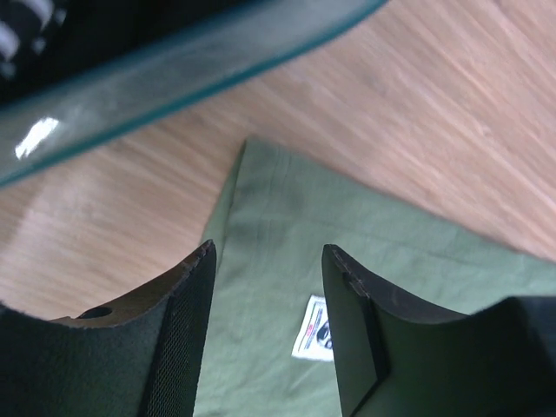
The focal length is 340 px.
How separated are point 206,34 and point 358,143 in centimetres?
11.5

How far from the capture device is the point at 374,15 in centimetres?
15.8

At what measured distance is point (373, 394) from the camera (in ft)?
0.245

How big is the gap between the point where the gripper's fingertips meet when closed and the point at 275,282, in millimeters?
42

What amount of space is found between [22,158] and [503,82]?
0.213 m

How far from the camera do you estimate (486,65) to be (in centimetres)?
17.6

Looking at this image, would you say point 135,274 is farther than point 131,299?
Yes

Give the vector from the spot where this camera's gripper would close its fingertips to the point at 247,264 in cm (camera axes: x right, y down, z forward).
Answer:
(-1.3, 1.0, 3.0)

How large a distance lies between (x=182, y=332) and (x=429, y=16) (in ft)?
0.577

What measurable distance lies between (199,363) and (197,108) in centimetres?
10.6

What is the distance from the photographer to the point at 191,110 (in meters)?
0.153

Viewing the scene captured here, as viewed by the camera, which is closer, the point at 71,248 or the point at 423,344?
the point at 423,344

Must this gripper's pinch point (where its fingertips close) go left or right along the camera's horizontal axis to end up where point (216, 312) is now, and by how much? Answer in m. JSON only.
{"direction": "left", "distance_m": 0.030}

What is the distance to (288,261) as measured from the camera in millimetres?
183

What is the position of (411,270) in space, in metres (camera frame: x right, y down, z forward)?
(0.078, 0.036, 0.201)

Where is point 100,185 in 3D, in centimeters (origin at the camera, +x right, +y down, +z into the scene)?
(-8.1, -1.1, 15.4)

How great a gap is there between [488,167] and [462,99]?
0.043 m

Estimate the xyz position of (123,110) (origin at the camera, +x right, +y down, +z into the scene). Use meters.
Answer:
(-0.034, -0.022, 0.073)

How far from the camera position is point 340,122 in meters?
0.168

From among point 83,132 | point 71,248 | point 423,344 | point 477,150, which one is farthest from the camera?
point 477,150

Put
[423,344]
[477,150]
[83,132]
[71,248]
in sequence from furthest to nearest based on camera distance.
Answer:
[477,150] → [71,248] → [83,132] → [423,344]

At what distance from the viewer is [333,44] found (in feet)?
0.518

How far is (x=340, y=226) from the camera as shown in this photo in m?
0.184

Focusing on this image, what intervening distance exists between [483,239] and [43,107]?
0.224 metres

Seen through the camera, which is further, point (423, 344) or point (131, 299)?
point (131, 299)

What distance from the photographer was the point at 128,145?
15.2 cm

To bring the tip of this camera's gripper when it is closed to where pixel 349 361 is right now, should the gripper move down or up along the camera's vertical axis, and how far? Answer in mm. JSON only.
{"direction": "down", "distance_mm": 24}
